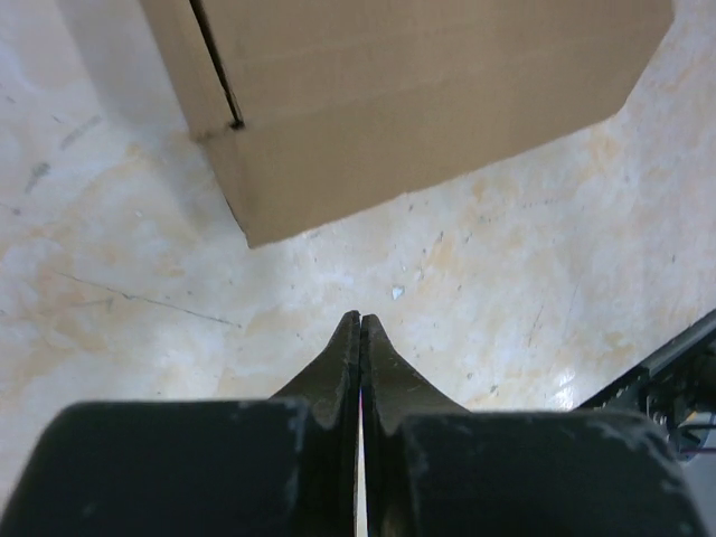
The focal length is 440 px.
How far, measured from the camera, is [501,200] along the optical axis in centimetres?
28.5

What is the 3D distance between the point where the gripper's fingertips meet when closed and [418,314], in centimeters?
12.1

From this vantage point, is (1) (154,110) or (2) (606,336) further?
(2) (606,336)

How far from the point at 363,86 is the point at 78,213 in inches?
4.79

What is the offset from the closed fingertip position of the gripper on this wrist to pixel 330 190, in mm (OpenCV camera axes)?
(-14, -50, 22)

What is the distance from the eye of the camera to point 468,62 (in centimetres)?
17.4

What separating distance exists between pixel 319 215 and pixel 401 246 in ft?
0.277

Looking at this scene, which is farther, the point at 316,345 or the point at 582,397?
the point at 582,397

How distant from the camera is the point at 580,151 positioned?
0.317 m

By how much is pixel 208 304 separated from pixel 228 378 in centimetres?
3.9

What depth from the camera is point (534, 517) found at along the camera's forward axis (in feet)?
0.094

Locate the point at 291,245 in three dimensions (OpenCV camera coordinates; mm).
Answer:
(-36, -12, 218)

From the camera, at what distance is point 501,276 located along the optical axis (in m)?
0.297

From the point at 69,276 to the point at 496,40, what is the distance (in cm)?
19.8

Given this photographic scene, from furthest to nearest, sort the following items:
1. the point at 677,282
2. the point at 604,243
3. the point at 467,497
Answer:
the point at 677,282
the point at 604,243
the point at 467,497

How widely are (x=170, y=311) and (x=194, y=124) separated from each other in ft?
0.270

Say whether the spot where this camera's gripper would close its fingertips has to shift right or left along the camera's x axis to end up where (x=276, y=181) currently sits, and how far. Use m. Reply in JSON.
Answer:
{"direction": "left", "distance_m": 0.032}

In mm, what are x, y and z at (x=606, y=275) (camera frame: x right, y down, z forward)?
(201, 5, 359)

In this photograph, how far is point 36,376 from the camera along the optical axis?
173mm

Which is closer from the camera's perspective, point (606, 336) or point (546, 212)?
point (546, 212)

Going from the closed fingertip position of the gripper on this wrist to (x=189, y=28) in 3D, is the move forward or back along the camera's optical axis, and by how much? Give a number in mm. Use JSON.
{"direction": "back", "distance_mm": 24}

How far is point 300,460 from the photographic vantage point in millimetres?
35

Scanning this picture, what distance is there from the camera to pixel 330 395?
0.082 metres

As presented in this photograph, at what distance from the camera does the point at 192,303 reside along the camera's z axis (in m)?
0.199

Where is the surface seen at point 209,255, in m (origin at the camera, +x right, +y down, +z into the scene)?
(-0.070, -0.006, 0.199)

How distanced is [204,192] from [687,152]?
1.377 ft

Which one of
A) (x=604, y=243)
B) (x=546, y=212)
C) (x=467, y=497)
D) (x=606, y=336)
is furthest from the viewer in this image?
(x=606, y=336)
